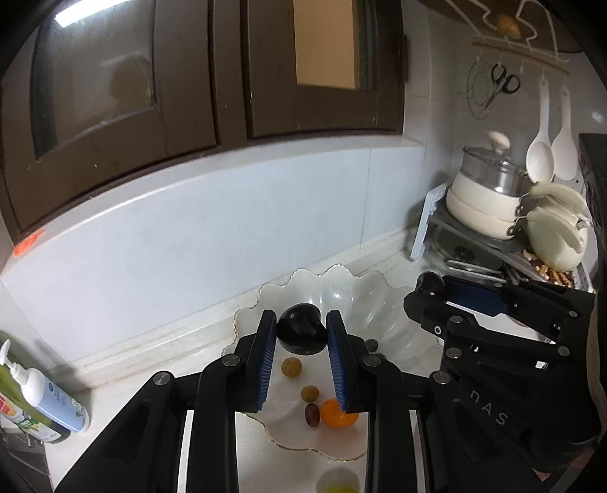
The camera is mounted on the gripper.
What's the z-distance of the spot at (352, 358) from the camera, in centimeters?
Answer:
Close to 8.2 cm.
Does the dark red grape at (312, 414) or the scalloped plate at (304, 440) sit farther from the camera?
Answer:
Looks like the dark red grape.
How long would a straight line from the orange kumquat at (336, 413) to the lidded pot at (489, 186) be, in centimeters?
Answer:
Just about 42.3 cm.
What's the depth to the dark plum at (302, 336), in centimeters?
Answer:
Looks like 11.5 cm.
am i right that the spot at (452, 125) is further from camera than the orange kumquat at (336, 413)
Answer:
Yep
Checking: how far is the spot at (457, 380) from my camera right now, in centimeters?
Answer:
Looks like 6.3 cm.
